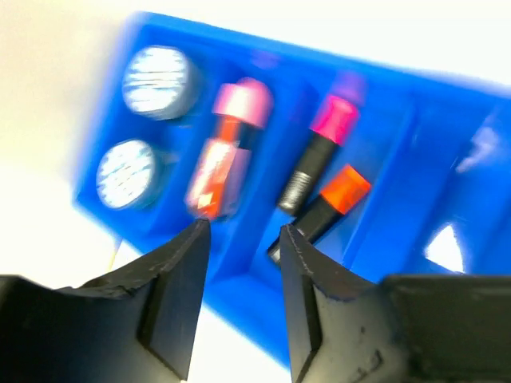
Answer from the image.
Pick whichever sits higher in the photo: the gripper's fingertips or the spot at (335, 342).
the gripper's fingertips
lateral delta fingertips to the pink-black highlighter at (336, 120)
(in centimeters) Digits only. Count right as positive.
7.4
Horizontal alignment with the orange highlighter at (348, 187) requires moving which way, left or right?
right
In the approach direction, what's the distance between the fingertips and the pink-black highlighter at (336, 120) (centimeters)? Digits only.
13.8
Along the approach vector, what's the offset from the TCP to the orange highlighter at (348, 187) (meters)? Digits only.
0.089
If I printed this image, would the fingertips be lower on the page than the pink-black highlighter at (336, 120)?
yes
